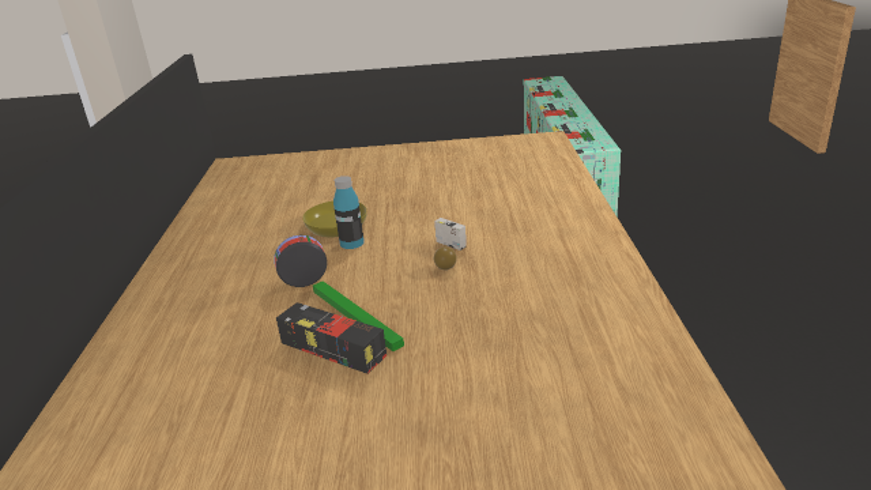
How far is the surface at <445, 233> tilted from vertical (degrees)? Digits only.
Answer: 1
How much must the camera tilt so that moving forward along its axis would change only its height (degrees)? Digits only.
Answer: 62
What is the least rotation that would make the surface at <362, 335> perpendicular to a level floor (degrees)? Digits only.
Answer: 89
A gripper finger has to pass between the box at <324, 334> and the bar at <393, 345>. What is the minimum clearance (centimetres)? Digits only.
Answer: 1.2
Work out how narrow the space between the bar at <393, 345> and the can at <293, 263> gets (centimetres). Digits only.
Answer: 1.4
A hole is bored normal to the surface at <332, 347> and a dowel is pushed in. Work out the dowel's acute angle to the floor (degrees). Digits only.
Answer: 0
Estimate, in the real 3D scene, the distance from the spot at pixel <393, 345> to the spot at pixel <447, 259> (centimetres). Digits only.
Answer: 22.4
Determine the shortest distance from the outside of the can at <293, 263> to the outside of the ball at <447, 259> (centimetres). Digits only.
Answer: 18.0
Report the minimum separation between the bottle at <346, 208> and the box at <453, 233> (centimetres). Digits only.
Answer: 13.7
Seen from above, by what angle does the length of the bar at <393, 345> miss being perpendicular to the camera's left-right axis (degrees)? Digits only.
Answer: 37
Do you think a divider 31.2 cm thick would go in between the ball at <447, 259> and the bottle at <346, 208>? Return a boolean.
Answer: False
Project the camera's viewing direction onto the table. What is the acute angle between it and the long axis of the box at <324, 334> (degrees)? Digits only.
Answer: 56
